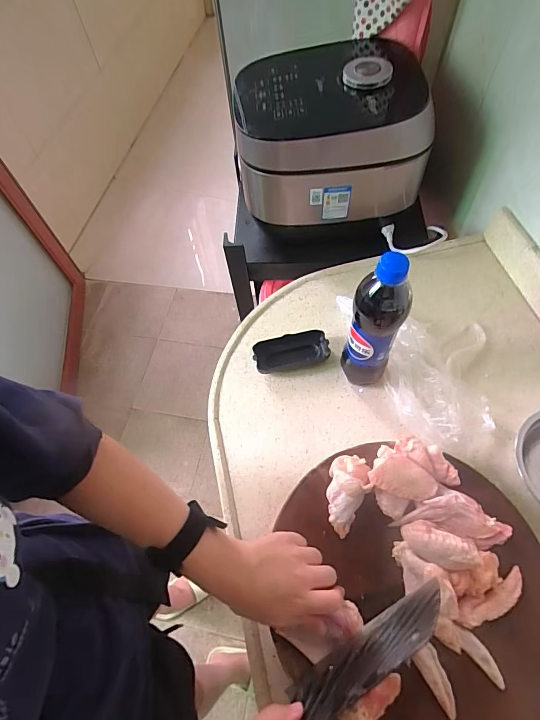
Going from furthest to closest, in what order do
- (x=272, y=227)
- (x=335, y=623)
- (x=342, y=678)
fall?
(x=272, y=227) > (x=335, y=623) > (x=342, y=678)

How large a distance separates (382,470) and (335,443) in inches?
3.98

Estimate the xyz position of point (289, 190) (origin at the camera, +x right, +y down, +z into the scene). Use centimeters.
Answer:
(3.2, -27.9, 65.4)

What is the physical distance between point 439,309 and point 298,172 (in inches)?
12.16

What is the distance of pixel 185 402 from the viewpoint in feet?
4.859

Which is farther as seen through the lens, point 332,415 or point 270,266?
point 270,266

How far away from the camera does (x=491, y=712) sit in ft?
1.224

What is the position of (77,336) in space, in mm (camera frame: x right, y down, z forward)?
(-835, -101, 1725)

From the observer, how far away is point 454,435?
50.6 centimetres

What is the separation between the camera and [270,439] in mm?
556

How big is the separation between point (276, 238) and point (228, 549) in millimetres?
571

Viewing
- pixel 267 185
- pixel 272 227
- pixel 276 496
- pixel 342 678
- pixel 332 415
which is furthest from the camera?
pixel 272 227

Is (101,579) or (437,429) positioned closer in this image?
(101,579)

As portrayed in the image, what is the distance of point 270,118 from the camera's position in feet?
1.997

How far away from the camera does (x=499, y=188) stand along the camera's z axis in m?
0.709

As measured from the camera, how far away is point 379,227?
73.2 centimetres

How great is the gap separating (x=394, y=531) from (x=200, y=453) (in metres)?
1.019

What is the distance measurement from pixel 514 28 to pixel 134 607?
37.03 inches

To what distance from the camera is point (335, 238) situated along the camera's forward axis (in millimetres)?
765

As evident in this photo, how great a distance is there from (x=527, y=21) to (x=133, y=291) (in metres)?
1.525

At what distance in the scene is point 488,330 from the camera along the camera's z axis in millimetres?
611

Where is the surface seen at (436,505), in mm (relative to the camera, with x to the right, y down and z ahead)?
(182, 159, 436)
